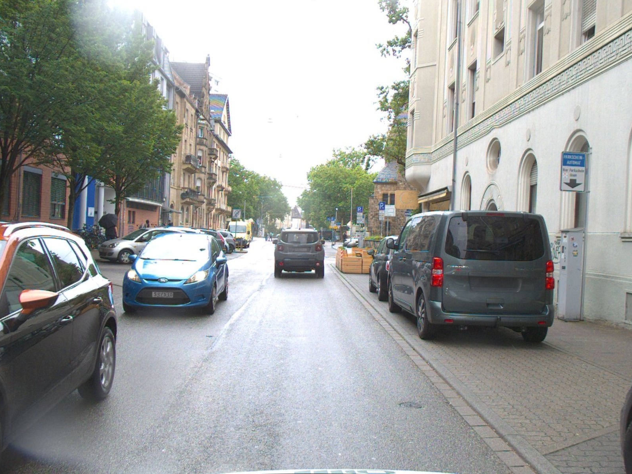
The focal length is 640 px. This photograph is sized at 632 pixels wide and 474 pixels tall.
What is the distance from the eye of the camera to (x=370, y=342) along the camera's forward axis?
925cm

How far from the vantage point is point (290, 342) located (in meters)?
9.04

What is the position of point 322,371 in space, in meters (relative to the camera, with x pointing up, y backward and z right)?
(-1.44, -7.20, 0.08)

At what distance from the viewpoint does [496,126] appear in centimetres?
1956

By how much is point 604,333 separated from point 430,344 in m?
3.51

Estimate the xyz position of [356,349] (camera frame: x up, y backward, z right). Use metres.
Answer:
(-1.42, -8.49, 0.53)

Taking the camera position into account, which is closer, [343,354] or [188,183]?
[343,354]

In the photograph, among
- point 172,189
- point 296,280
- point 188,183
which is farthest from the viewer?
point 188,183

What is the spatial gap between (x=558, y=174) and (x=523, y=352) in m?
7.41

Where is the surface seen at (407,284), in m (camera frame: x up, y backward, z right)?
(-0.79, -11.03, 1.59)

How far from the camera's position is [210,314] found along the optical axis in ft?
39.2

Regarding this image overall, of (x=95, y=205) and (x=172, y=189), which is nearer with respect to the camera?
(x=95, y=205)

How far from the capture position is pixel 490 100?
67.0ft

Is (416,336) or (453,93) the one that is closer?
(416,336)

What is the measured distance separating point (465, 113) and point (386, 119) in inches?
915

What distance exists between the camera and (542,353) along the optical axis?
27.8 ft

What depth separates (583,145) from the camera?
14134 millimetres

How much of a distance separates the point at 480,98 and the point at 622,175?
33.5 feet

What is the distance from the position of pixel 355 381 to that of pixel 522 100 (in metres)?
12.8

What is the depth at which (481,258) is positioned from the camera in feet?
29.6

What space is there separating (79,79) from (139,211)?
121 feet

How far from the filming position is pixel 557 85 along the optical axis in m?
15.0

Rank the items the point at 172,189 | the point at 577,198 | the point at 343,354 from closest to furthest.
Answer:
the point at 343,354 → the point at 577,198 → the point at 172,189
